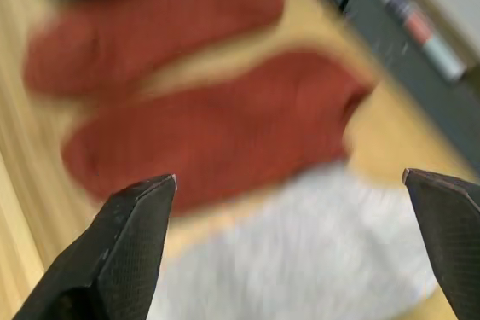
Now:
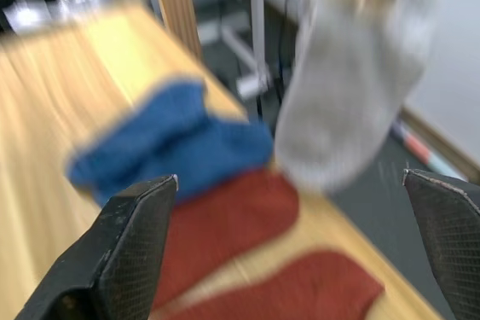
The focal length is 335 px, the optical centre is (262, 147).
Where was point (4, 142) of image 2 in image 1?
out of view
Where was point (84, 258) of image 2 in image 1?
on the gripper
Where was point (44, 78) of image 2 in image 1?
out of view
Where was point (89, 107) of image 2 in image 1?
out of view
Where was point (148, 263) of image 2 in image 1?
on the gripper
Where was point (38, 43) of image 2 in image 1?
out of view
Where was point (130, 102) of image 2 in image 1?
out of view
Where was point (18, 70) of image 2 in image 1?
out of view
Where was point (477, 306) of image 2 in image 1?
on the gripper
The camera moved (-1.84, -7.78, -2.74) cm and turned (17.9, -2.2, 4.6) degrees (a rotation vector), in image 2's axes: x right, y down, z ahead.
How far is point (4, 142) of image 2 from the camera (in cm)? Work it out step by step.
Same point in image 1: out of view, so can't triangulate
Estimated depth ≈ 34.4 cm
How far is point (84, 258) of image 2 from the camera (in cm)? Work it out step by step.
Same point in image 1: it moves with the camera, so can't triangulate
Estimated depth ≈ 6.1 cm
